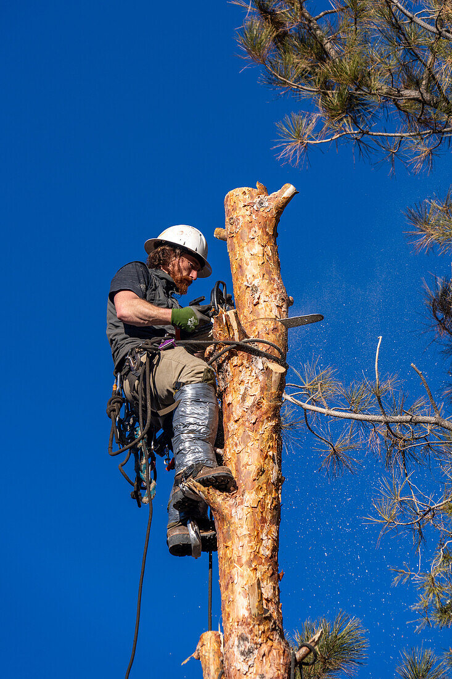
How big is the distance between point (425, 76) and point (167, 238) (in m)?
3.42

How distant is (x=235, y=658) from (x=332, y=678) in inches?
105

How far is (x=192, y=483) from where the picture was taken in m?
5.41

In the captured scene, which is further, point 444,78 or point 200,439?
point 444,78

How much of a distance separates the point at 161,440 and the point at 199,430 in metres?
1.00

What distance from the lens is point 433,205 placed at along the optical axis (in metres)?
10.9

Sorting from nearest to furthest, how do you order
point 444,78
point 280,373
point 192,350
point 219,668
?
point 219,668 → point 280,373 → point 192,350 → point 444,78

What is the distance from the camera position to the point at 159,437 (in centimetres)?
684

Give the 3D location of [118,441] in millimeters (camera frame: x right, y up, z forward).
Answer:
(-496, -472, 6680)

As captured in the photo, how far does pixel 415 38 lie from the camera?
33.8 feet

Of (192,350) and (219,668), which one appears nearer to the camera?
(219,668)

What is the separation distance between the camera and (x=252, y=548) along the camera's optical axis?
16.5 ft

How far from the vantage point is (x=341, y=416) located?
8398 millimetres

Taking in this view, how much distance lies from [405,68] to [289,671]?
649 centimetres

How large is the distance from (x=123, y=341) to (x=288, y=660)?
7.74 feet

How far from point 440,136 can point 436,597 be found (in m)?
3.91

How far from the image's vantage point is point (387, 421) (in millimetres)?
8070

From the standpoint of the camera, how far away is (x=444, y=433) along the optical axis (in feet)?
27.3

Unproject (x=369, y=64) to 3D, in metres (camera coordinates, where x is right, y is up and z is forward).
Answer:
(1.03, 1.98, 10.41)

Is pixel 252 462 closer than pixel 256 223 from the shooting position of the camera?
Yes

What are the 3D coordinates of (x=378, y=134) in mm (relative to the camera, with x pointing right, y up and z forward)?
(1100, 1474, 10383)

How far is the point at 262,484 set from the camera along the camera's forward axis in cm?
530

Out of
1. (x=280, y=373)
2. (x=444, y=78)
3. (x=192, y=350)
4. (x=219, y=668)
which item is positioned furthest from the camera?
(x=444, y=78)
